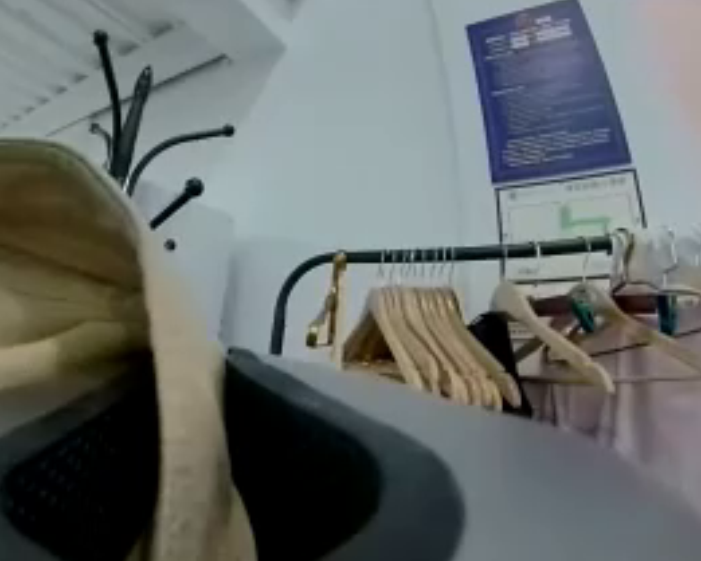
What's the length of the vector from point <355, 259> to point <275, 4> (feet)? 3 ft
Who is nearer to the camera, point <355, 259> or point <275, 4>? Point <355, 259>
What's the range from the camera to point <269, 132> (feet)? 4 ft
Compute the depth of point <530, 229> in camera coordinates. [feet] 3 ft
